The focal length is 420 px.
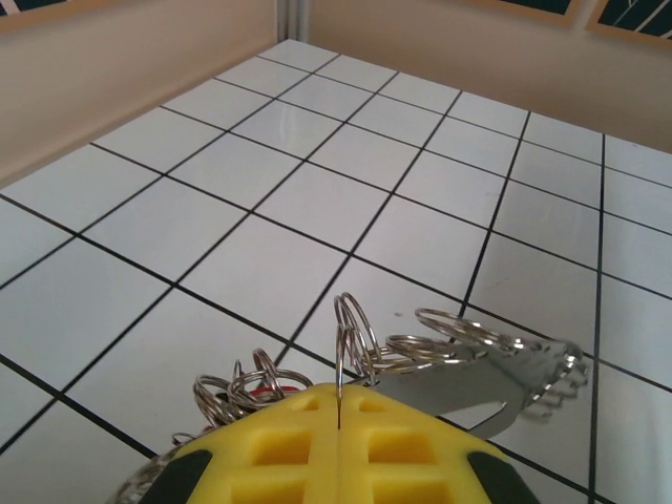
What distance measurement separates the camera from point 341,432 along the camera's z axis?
70 mm

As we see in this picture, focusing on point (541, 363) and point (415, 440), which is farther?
point (541, 363)

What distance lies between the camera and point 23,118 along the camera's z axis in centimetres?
39.2

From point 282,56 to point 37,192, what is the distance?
0.41m

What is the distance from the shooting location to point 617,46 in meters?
0.54

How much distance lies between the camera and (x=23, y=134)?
0.40 m

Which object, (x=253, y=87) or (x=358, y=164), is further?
(x=253, y=87)

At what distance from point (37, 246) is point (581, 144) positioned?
606 mm

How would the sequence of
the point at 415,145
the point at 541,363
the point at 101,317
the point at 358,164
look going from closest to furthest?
the point at 541,363 → the point at 101,317 → the point at 358,164 → the point at 415,145

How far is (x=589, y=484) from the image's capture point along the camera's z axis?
240 millimetres

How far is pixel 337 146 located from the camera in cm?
46.7

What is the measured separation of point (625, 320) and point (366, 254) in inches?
8.42

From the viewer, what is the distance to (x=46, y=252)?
0.32m

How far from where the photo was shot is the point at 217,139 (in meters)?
0.45

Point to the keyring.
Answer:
(442, 347)

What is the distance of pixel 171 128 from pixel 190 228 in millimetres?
167

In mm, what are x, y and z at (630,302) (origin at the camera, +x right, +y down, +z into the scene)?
(249, 41, 344)

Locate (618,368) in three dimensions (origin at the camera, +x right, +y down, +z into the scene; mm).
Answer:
(207, 83, 299)
